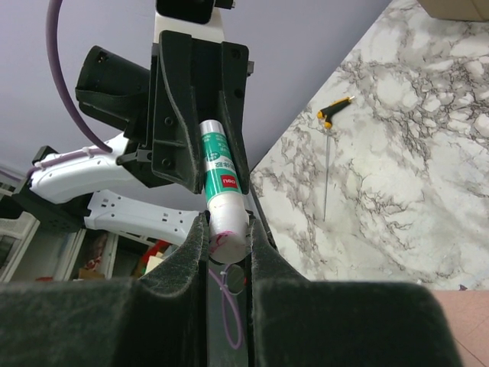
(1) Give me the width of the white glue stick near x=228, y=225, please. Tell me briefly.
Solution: Edge to edge, the white glue stick near x=228, y=225 spans 1.7cm.
